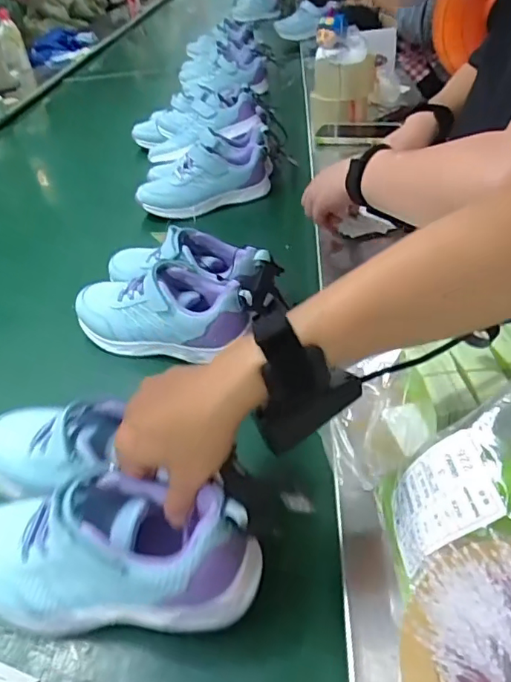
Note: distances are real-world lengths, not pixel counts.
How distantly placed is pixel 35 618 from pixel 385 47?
1.44m

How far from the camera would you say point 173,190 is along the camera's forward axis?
2.748 feet

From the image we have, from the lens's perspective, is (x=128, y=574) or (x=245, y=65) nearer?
(x=128, y=574)

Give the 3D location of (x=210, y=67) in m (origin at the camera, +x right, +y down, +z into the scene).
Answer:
(-0.128, -0.778, 1.514)

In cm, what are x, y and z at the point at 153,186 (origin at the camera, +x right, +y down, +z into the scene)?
(-16.4, -24.7, 85.3)

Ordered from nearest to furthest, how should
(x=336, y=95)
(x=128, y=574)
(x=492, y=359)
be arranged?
1. (x=128, y=574)
2. (x=492, y=359)
3. (x=336, y=95)

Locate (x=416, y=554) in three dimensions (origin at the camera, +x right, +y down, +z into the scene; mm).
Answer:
(87, 115, 286)

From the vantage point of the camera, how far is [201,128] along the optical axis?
952 millimetres

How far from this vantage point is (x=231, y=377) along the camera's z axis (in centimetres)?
29.6

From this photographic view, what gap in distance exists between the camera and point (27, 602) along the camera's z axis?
34.5 cm

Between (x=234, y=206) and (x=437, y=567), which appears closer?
(x=437, y=567)

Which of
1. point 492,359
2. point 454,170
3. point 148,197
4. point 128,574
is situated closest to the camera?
point 128,574

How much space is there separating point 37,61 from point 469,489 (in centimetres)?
261.3

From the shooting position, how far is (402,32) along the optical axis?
61.19 inches

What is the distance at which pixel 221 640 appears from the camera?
0.34m

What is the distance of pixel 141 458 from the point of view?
0.32 meters

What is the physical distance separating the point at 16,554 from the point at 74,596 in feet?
0.17

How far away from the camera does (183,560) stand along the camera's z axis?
31.0 centimetres

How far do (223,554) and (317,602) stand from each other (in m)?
0.09

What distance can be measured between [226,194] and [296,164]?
0.15 metres

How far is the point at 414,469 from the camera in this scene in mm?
304

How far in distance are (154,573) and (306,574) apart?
0.11 m

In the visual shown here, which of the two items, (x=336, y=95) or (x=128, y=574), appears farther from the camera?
(x=336, y=95)
